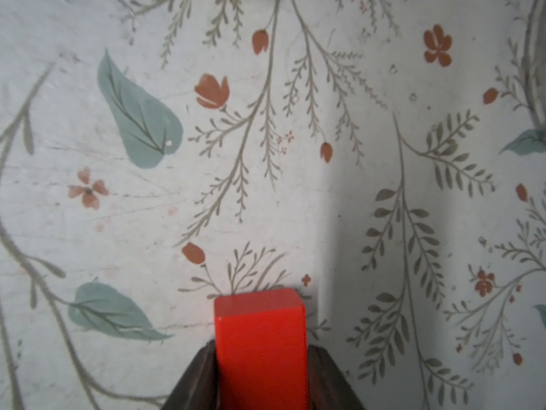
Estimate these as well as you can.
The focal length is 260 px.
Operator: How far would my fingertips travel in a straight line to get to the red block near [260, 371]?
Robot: About 1cm straight-line.
